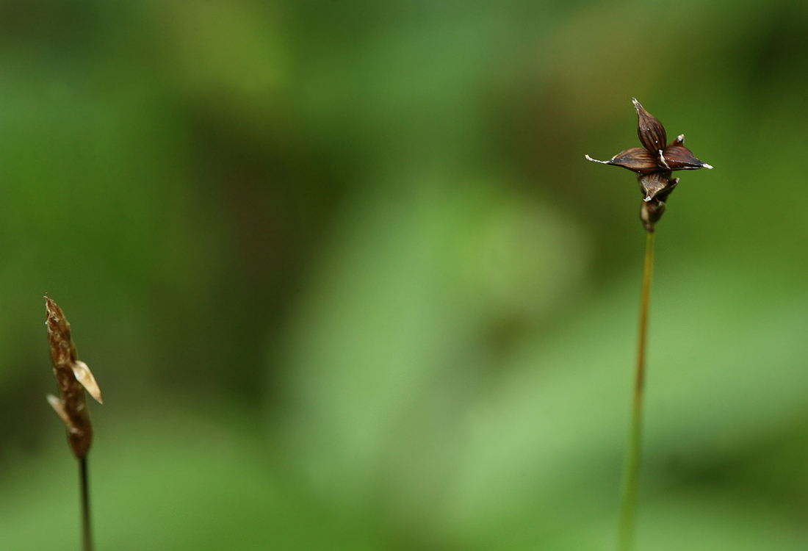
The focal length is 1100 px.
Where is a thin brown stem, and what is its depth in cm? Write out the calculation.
Pixel: (637, 416)
Edges: (624, 549), (651, 232)
Apparent size = √((651 − 624)² + (549 − 232)²) = 318 px
True size ≈ 2.4 cm
Distance = focal length × true size / apparent size = 1100 × 2.4 / 318 = 8.3 cm
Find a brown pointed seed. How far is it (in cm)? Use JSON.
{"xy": [70, 380], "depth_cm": 6.4}
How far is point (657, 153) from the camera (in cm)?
6.7
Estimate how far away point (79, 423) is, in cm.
6.7
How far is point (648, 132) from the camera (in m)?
0.07
